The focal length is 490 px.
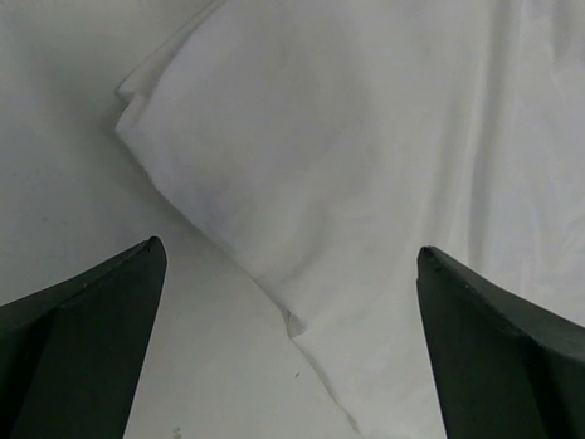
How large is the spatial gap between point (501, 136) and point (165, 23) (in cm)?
23.3

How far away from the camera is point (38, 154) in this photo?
8.33 inches

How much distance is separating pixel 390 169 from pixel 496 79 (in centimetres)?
9.3

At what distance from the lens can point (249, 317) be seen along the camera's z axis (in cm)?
29.9

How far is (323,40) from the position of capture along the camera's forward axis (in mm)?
246

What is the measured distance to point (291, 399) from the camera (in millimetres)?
344

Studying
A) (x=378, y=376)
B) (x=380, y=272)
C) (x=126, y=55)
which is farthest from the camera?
(x=378, y=376)

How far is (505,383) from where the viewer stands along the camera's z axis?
0.274ft

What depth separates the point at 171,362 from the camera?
0.287 m

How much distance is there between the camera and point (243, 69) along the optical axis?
0.770 ft

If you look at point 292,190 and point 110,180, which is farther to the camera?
point 292,190

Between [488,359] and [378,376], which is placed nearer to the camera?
[488,359]

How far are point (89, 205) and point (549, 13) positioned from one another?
0.297 metres

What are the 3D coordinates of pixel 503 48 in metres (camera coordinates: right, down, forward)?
(0.133, -0.108, 0.299)

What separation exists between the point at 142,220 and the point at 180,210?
0.75 inches

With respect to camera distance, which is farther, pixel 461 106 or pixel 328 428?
pixel 328 428

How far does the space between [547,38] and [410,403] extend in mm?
296

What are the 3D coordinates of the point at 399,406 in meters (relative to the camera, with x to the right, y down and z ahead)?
(0.087, 0.152, 0.403)

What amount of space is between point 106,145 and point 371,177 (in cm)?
15.1

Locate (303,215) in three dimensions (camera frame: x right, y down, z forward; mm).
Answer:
(7, -2, 286)

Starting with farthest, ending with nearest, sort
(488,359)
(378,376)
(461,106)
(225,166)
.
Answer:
(378,376) > (461,106) > (225,166) > (488,359)

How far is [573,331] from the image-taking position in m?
0.084

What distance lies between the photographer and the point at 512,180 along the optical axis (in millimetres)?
356
